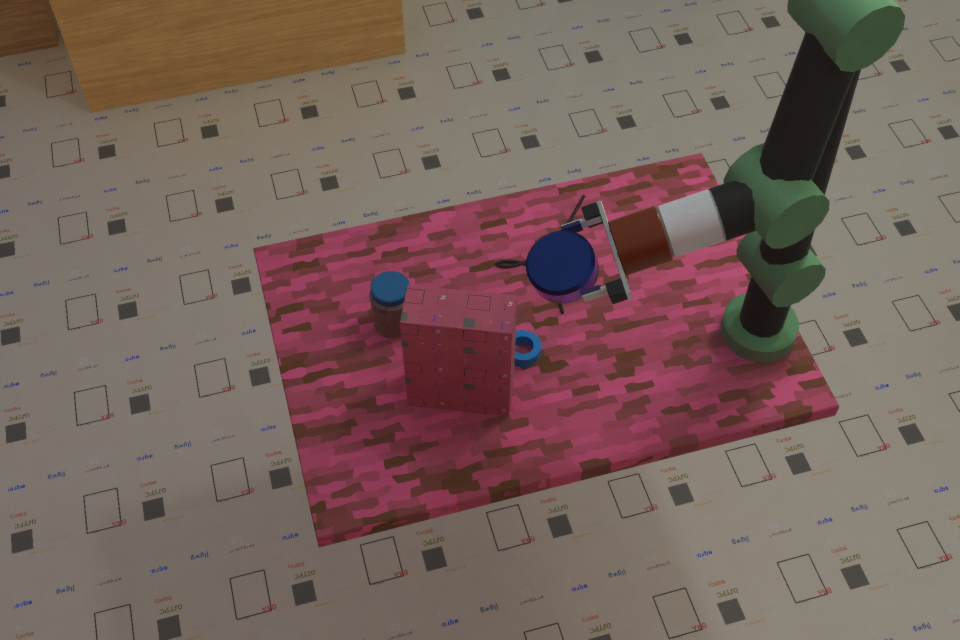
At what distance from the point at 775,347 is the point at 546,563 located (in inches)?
34.13

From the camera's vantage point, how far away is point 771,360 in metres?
1.74

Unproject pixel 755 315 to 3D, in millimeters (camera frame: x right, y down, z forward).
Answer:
(399, -7, 1693)

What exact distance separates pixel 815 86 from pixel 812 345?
4.976 ft

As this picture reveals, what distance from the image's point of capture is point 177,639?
2295 millimetres

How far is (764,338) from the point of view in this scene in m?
1.72

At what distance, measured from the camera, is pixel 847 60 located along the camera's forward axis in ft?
4.12

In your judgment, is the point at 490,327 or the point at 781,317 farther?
the point at 781,317

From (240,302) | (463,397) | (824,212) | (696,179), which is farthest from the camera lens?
(240,302)

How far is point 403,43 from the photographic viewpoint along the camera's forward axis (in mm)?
3265

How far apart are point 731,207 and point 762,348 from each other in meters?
0.42

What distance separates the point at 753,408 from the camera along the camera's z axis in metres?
1.69

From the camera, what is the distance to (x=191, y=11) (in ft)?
9.81

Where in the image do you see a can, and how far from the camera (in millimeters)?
(562, 266), 1393 millimeters

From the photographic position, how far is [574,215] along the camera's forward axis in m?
1.91

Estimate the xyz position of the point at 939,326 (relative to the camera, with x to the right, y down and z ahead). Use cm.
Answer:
(107.7, 1.5, 273.7)

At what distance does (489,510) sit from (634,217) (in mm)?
1212

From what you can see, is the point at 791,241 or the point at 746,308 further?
the point at 746,308
